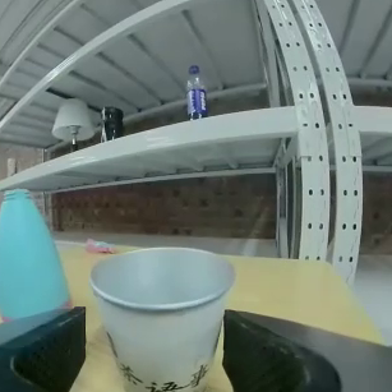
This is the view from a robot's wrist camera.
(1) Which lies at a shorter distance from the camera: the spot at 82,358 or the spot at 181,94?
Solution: spot at 82,358
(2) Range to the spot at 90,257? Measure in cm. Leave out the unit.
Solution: 37.0
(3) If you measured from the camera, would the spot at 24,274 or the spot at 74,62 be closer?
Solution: spot at 24,274
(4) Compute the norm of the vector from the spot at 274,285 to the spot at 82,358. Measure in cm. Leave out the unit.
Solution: 25.9
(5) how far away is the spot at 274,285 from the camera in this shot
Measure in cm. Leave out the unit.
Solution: 25.8
